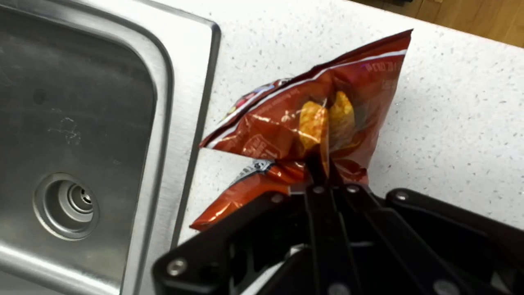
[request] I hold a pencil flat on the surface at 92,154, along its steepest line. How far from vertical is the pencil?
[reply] 87 degrees
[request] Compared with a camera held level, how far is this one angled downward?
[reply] 73 degrees
